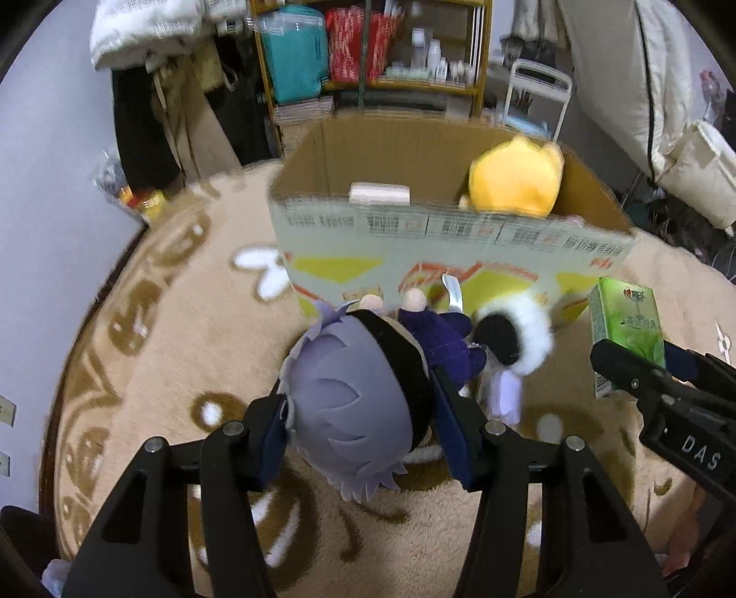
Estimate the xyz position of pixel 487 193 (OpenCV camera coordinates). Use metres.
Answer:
(0.110, -0.095, 0.224)

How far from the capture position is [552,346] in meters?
0.207

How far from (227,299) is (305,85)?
0.777 m

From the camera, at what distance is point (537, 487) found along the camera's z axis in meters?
0.145

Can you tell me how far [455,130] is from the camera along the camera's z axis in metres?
0.216

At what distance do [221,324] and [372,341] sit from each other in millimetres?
175

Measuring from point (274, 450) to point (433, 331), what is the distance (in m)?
0.086

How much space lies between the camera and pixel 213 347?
211mm

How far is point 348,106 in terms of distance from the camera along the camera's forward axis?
79.5 cm

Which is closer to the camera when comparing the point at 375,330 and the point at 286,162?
the point at 375,330

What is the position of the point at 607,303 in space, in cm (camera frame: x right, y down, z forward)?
(14.9, 0.2, 12.6)

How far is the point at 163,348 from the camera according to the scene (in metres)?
0.215

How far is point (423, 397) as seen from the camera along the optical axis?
0.334 ft

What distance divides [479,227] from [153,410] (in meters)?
0.278

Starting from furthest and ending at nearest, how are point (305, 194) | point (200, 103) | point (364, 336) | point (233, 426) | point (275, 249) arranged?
point (200, 103) > point (275, 249) > point (305, 194) > point (364, 336) > point (233, 426)

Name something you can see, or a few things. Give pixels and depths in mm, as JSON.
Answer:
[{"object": "wooden shelf", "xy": [437, 87], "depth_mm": 675}, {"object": "black-and-white fluffy toy", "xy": [515, 336], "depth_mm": 166}, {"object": "plush doll", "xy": [354, 405], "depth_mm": 90}, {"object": "open cardboard box", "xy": [442, 249], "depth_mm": 152}, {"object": "yellow plush", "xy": [515, 180], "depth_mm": 208}]

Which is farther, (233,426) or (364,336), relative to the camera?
(364,336)

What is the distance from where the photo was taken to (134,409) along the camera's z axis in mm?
181
